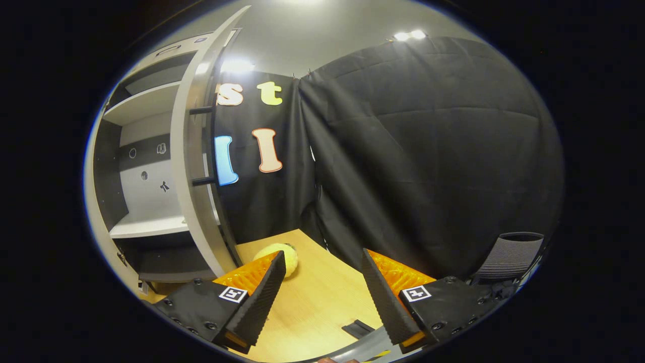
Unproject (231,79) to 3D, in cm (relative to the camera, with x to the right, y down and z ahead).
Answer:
(-60.7, -78.3, 70.1)

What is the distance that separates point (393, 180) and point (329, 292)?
56.5 cm

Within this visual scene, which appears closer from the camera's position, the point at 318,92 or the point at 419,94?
the point at 419,94

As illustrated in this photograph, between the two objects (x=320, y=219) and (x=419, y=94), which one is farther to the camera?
(x=320, y=219)

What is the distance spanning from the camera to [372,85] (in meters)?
0.649

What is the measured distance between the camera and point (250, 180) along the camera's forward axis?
31.75 inches

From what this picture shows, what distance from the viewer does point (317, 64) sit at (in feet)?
3.372

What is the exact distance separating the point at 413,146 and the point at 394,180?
187 millimetres

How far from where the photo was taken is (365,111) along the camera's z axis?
0.709 m

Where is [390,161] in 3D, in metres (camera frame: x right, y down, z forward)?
(0.291, -0.116, 0.654)

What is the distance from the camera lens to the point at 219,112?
2.223ft

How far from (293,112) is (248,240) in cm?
100.3

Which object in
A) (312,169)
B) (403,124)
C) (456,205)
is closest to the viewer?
(456,205)

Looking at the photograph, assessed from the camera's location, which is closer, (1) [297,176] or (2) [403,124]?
(2) [403,124]

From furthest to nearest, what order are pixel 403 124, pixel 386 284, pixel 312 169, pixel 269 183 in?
pixel 312 169 > pixel 269 183 > pixel 403 124 > pixel 386 284

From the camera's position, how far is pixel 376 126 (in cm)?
67.7

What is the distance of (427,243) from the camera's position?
556 mm

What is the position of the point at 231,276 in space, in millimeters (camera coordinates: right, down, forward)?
(-67, 75, 85)

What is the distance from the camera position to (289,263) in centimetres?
50.2

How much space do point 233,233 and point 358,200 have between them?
696 millimetres

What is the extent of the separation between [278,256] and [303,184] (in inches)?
35.18

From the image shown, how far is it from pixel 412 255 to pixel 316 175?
0.776m

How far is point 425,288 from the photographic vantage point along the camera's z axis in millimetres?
59
